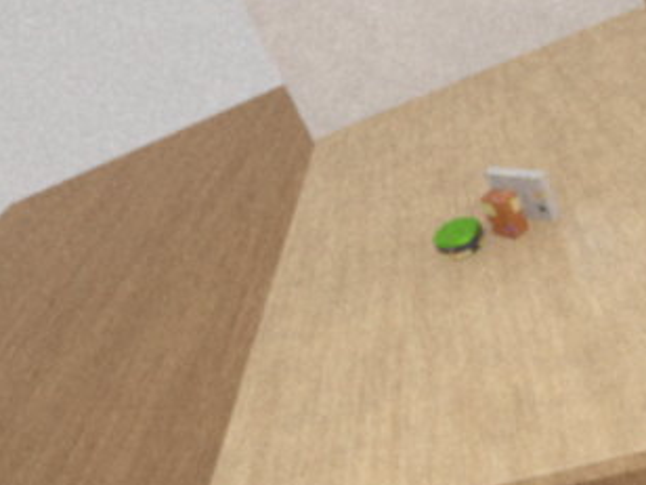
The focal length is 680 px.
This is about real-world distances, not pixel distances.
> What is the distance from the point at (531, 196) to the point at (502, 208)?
0.062m
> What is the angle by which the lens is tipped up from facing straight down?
65°
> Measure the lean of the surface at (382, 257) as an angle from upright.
90°
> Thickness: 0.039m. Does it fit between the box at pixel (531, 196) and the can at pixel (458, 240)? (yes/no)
Yes
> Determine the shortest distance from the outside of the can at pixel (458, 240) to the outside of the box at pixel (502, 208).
0.013m
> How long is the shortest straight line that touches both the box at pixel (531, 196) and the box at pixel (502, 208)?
0.023m
